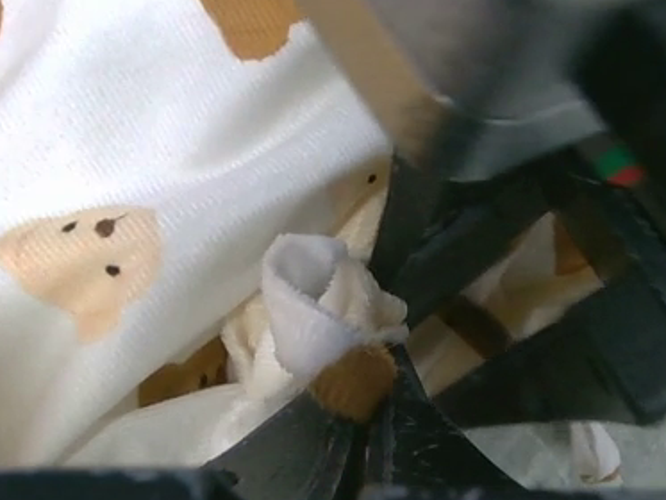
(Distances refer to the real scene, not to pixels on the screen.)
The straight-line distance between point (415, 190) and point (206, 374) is 68mm.
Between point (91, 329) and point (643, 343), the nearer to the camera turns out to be point (643, 343).
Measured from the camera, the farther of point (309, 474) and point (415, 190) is point (415, 190).
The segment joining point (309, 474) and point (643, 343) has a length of 51mm.
